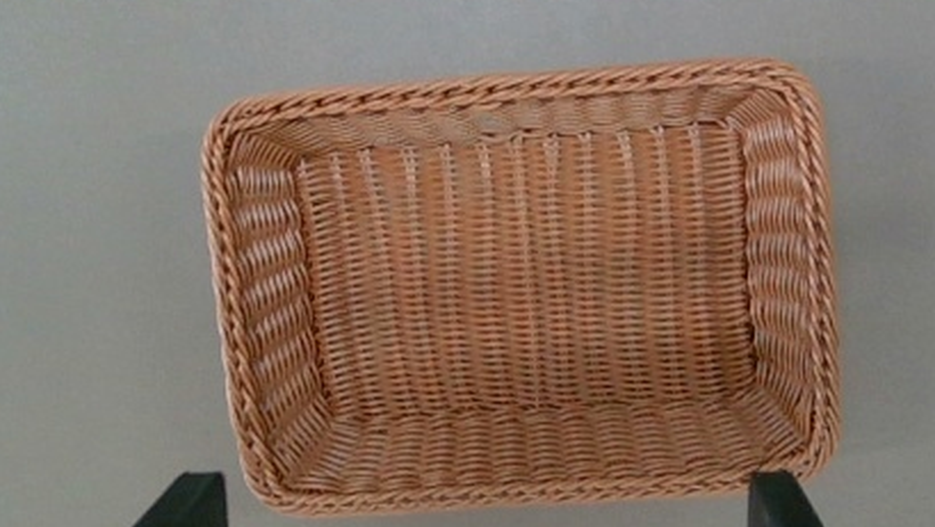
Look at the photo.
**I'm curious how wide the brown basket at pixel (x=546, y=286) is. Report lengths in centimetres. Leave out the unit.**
23.4

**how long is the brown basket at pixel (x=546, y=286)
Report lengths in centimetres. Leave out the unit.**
33.9

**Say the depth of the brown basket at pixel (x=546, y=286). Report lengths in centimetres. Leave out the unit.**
54.6

